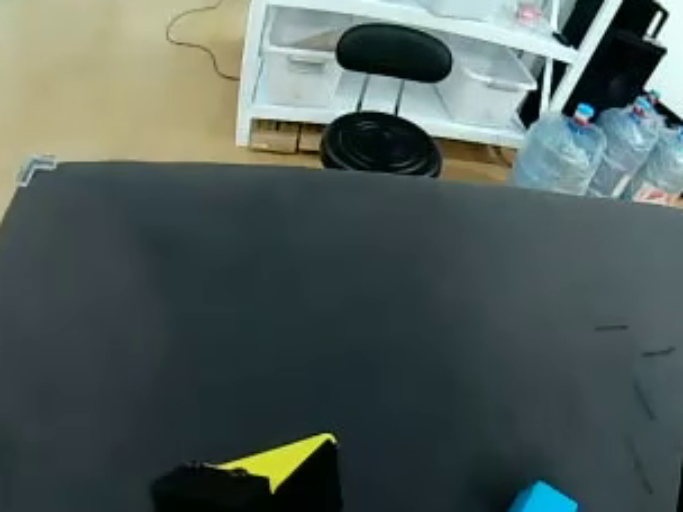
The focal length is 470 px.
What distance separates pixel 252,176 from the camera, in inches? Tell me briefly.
The estimated depth of pixel 252,176 from the camera is 16.6 inches.
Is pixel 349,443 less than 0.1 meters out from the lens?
No
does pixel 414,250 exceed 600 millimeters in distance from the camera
No
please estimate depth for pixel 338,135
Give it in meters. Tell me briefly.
Pixel 338,135 sits 1.189 meters from the camera.
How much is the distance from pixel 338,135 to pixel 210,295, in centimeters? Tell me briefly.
The direct distance between pixel 338,135 and pixel 210,295 works out to 92.3 centimeters.
